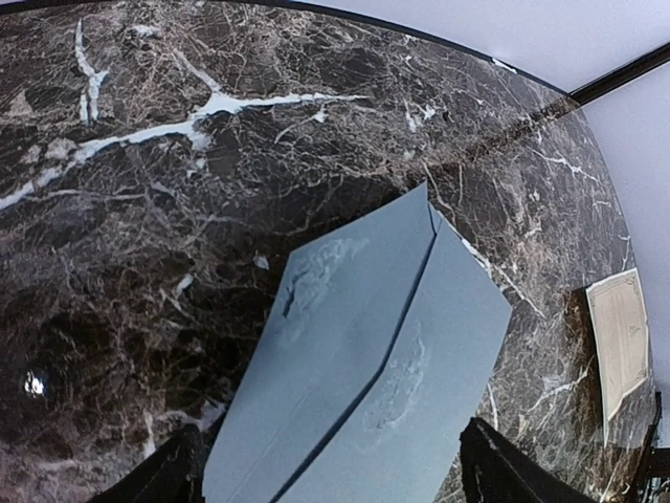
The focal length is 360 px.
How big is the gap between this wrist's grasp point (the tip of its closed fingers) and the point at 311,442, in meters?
0.07

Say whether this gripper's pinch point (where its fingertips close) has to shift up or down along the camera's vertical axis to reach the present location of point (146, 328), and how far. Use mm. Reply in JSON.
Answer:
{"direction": "up", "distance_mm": 24}

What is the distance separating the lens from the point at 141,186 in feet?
0.46

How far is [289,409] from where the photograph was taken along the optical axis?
0.15 m

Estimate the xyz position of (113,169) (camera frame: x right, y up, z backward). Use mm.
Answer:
(-93, 37, -136)

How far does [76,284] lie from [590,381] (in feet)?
1.53

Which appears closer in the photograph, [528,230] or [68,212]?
[68,212]

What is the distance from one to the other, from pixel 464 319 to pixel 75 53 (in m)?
0.27

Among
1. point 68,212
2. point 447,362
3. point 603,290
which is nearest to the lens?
point 68,212

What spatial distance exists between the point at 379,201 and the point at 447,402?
12.6cm

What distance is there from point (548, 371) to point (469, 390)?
12.4 centimetres

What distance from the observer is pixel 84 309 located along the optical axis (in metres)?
0.12

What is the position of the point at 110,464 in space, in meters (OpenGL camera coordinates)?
(-0.085, -0.083, -0.106)

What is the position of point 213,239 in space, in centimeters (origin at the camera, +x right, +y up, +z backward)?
(-5.0, 0.6, -15.2)

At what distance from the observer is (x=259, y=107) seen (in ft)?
0.59

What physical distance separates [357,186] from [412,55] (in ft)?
0.53

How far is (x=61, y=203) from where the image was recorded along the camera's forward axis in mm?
121

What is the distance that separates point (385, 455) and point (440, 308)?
0.297 ft

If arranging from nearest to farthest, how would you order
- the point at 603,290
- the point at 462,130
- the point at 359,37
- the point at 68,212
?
the point at 68,212 < the point at 359,37 < the point at 462,130 < the point at 603,290

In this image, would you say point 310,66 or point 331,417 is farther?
point 310,66

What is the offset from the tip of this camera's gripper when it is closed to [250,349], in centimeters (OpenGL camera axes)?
(-3.5, 1.3, -5.6)

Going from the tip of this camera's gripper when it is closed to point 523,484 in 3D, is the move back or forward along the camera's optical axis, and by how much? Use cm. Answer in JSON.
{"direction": "back", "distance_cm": 3.6}

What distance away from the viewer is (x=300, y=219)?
0.580 ft

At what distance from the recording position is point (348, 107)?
214 millimetres

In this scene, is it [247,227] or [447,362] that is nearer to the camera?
[247,227]

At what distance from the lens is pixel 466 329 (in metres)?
0.21

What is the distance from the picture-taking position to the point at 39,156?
118 mm
